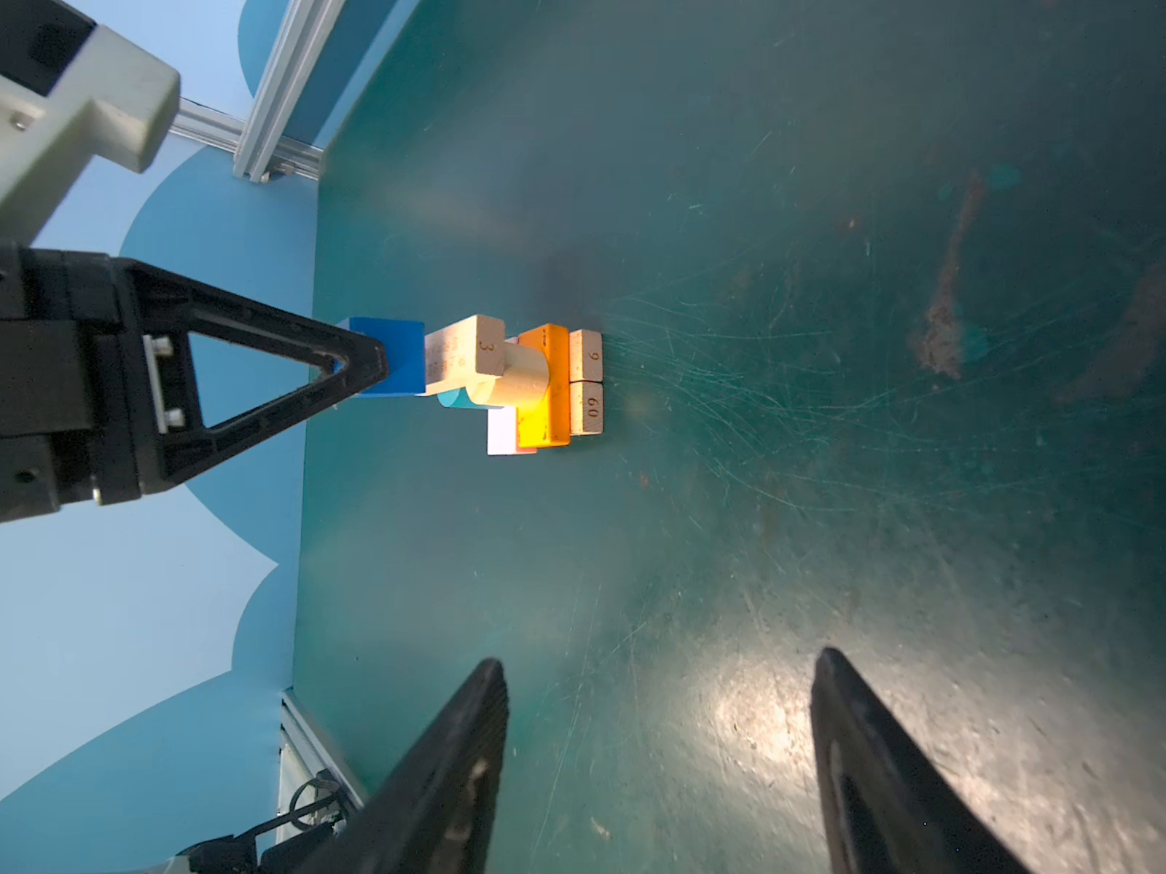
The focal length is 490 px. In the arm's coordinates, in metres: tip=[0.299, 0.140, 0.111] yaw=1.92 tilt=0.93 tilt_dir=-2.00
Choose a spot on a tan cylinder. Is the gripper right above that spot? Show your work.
Tan cylinder: pixel (517, 390)
Where the gripper would land: (845, 588)
Error right in the picture ≈ -0.133 m
Error up in the picture ≈ 0.074 m
Picture right, in the arm's axes = (cos(yaw), sin(yaw)) = (cos(1.92), sin(1.92)) = (-0.342, 0.940)
Picture up, in the arm's axes = (-sin(yaw), cos(yaw)) = (-0.940, -0.342)
Move = error right × picture right + error up × picture up = -0.133 × (-0.342, 0.940) + 0.074 × (-0.940, -0.342) = (-0.024, -0.150) m
Target = tip + move = (0.299, 0.140) + (-0.024, -0.150) = (0.275, -0.010) m
Distance to move = √((-0.024)² + (-0.150)²) = 0.152 m
Lined up (within 0.02 m)? 0.152 ≥ 0.02, so no
